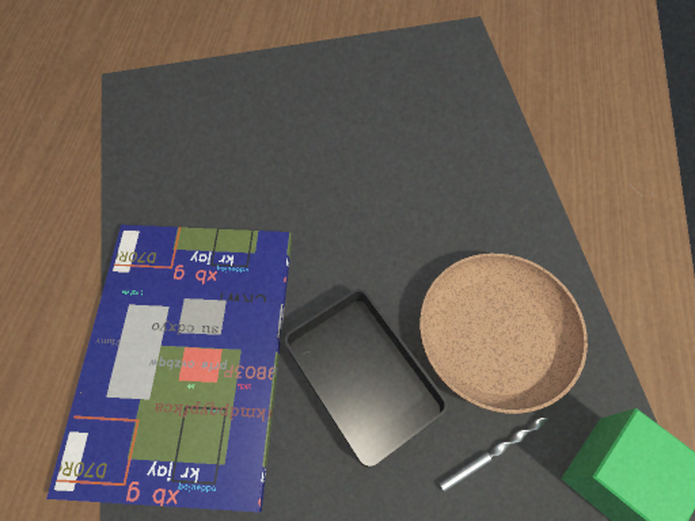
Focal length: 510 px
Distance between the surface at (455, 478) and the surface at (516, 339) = 9.7 centimetres
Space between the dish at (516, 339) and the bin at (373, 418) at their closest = 0.5 centimetres
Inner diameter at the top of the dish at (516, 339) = 10.0 centimetres
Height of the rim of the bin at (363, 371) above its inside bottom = 1.8 centimetres
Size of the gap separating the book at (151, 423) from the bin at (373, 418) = 0.5 centimetres
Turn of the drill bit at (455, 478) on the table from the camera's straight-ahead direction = 61 deg
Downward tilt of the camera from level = 65 deg
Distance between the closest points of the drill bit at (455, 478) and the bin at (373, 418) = 2.9 centimetres
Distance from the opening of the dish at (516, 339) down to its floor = 1.7 centimetres
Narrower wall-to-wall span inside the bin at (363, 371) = 5.8 centimetres
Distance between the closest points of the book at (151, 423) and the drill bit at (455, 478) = 10.2 centimetres
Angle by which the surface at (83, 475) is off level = 0 deg
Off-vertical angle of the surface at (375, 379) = 90 deg
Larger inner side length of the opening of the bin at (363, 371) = 9.0 centimetres
